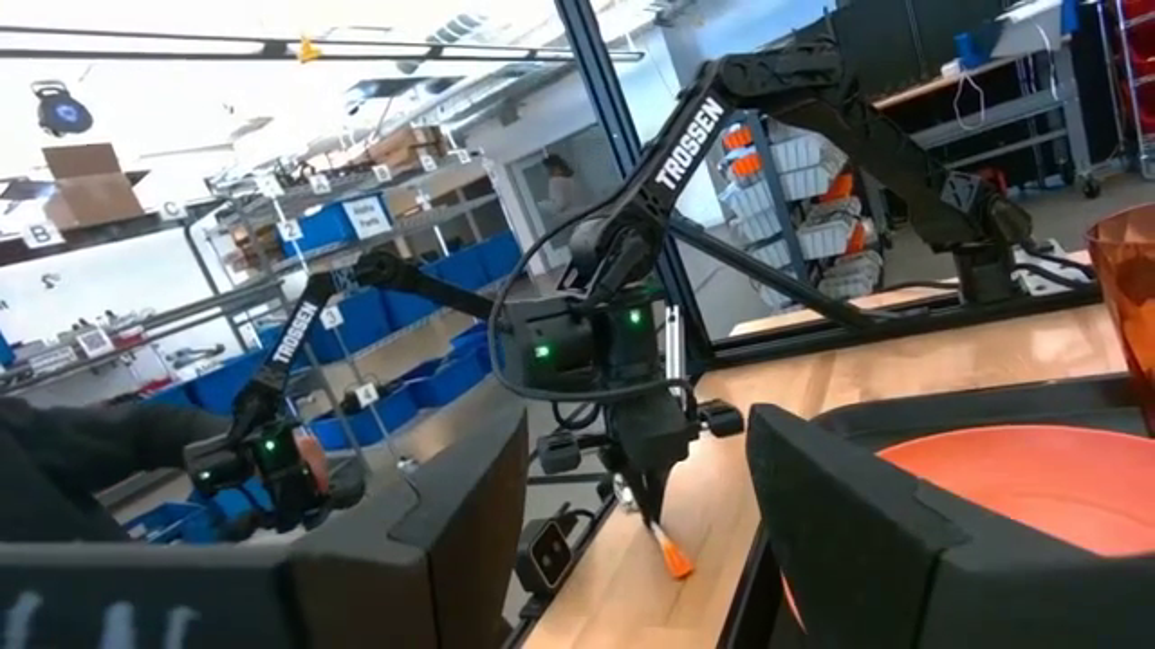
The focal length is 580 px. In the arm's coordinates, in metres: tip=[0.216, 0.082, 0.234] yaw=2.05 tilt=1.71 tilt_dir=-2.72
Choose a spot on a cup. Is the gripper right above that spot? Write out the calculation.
Cup: pixel (1116, 253)
Going straight down, the gripper lands: below the image
Gap right in the image ~ 0.293 m
Gap up in the image ~ 0.245 m
Image right, in the arm's axes = (cos(yaw), sin(yaw)) = (cos(2.05), sin(2.05)) = (-0.461, 0.887)
Image up, in the arm's axes = (-sin(yaw), cos(yaw)) = (-0.887, -0.461)
Move = gap right * image right + gap up * image up = 0.293 * (-0.461, 0.887) + 0.245 * (-0.887, -0.461) = (-0.352, 0.147) m
New position = tip + move = (0.216, 0.082) + (-0.352, 0.147) = (-0.136, 0.229) m
Length of the move = sqrt((-0.352)**2 + 0.147**2) = 0.381 m
Lined up (within 0.02 m)? 0.381 >= 0.02, so no
